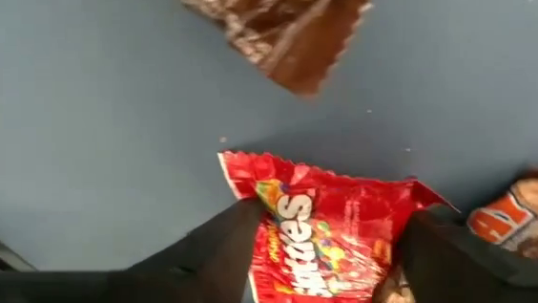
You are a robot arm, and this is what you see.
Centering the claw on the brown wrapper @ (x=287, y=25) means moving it 0.5in left and 2.3in up.
